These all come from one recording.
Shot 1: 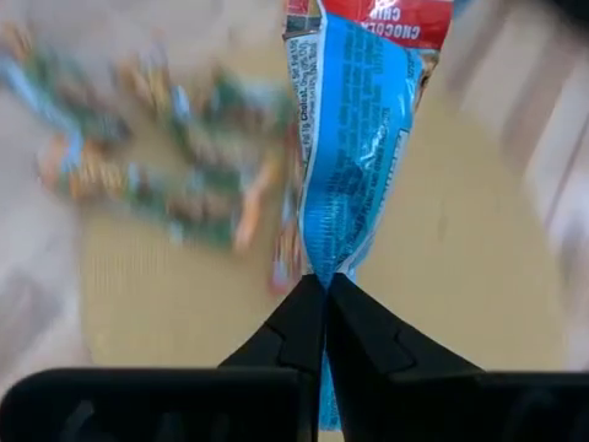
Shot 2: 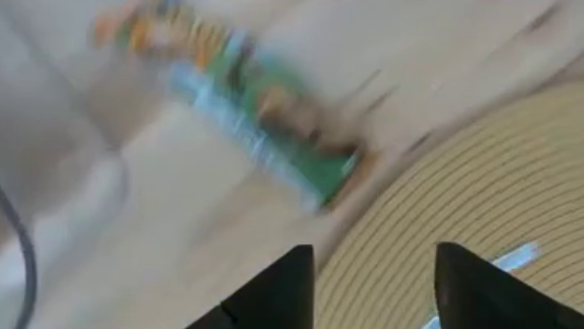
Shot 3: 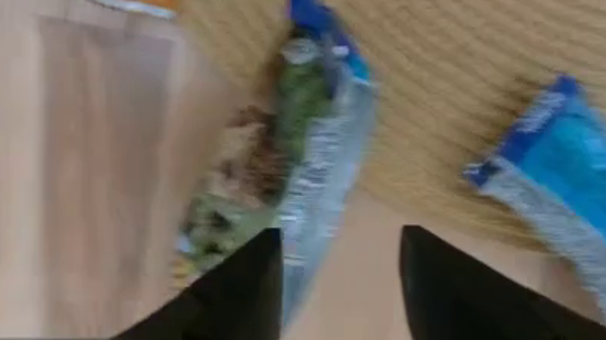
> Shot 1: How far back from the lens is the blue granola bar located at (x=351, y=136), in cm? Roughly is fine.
Estimated at 10 centimetres.
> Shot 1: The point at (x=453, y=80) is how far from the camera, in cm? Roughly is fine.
39 centimetres from the camera.
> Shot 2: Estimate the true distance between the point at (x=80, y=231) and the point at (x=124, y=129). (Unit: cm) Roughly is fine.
Around 5 centimetres, point to point.
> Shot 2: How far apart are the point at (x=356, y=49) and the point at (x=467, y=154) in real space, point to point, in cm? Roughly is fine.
roughly 7 centimetres
